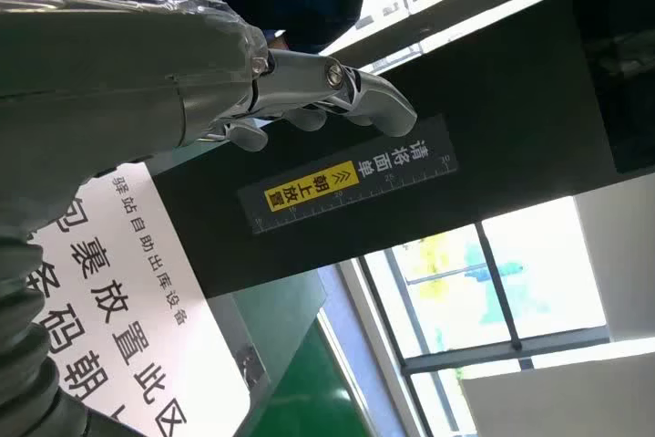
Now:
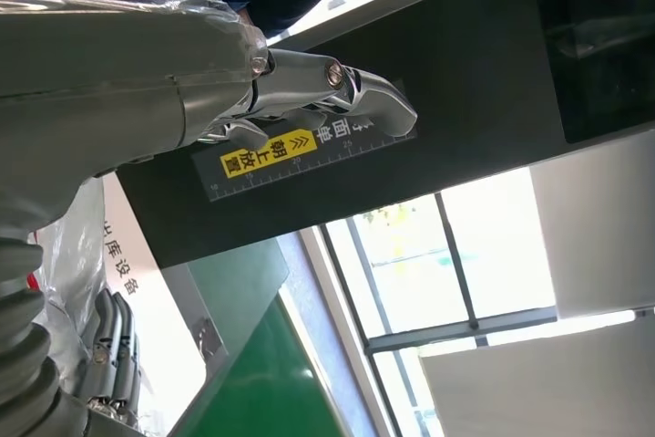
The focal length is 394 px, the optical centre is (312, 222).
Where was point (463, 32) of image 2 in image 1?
[502, 66]
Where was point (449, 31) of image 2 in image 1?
[488, 65]
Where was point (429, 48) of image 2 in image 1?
[468, 83]
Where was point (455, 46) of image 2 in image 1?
[495, 79]
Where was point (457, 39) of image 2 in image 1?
[497, 73]
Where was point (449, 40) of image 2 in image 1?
[489, 74]
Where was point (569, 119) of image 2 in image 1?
[618, 147]
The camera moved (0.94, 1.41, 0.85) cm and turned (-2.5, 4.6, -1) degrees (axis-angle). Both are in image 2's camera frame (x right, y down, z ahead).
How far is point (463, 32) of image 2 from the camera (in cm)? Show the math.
Match in image 1: (502, 66)
Lens distortion: small
Without the rotation = (502, 66) rotated by (2.5, -4.6, 1) degrees = (470, 55)
Parallax in y = 55 - 32 = 23 px
Pixels from centre = 55 - 222 = -167 px
Depth = (focal length * move down - pixels from centre * move ahead) / parallax = (394 * 1.41 - (-167) * 0.85) / 23 = (555.54 - (-141.95)) / 23 = 697.49 / 23 = 30.3 cm
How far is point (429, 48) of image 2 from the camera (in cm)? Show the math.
Match in image 1: (468, 83)
Lens distortion: small
Without the rotation = (468, 83) rotated by (2.5, -4.6, 1) degrees = (437, 70)
Parallax in y = 70 - 48 = 22 px
Pixels from centre = 70 - 222 = -152 px
Depth = (focal length * move down - pixels from centre * move ahead) / parallax = (394 * 1.41 - (-152) * 0.85) / 22 = (555.54 - (-129.2)) / 22 = 684.74 / 22 = 31.1 cm
